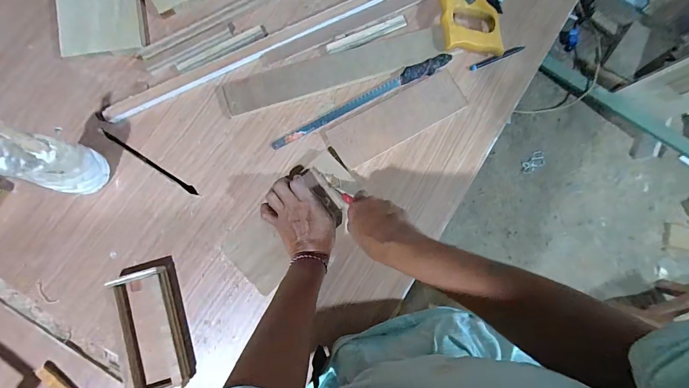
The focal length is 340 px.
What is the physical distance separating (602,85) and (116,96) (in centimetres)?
162.8

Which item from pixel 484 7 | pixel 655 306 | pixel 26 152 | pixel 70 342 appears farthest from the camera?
pixel 655 306

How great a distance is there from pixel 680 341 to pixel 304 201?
36.1 cm

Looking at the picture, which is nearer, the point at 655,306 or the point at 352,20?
the point at 352,20

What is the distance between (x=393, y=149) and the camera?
52.9 centimetres

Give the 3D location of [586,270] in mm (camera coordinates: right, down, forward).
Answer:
(912, 286, 1273)

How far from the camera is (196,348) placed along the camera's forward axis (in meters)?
0.473

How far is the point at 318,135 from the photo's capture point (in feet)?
1.708

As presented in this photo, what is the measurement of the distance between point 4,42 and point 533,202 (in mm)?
1513

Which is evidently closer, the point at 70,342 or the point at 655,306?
the point at 70,342

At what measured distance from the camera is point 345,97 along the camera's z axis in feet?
1.752

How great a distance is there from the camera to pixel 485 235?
1274 mm

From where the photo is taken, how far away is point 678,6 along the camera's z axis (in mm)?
1222

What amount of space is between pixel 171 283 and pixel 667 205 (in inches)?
69.55

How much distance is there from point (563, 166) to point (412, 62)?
1.128 m

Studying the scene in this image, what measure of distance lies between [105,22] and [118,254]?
343mm

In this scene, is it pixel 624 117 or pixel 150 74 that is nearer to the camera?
pixel 150 74

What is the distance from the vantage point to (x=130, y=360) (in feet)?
1.454

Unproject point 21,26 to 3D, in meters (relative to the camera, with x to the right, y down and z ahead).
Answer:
(-0.487, -0.252, 0.509)

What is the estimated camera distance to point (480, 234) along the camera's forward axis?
127.0 centimetres

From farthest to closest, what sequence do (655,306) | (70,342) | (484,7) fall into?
(655,306), (484,7), (70,342)

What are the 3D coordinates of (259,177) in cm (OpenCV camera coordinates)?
(-12.8, -2.4, 50.8)

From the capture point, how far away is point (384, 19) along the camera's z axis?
559mm
